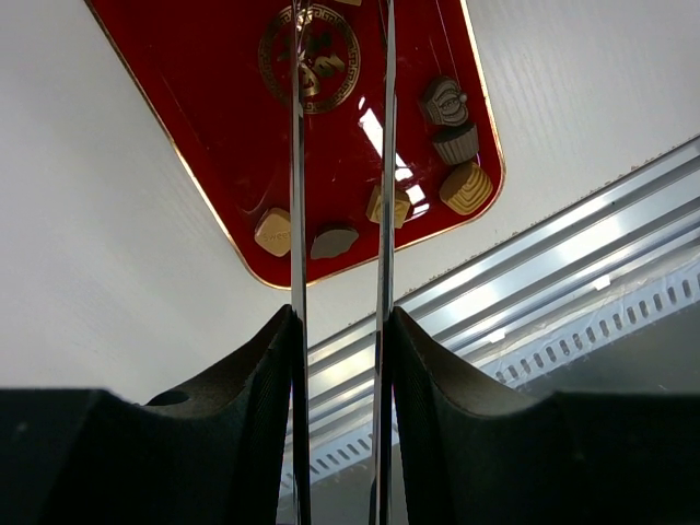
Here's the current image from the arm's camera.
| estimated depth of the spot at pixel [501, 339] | 33.4 cm |
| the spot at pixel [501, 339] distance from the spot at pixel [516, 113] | 16.9 cm |
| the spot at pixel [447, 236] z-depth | 29.0 cm |
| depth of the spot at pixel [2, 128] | 23.9 cm |
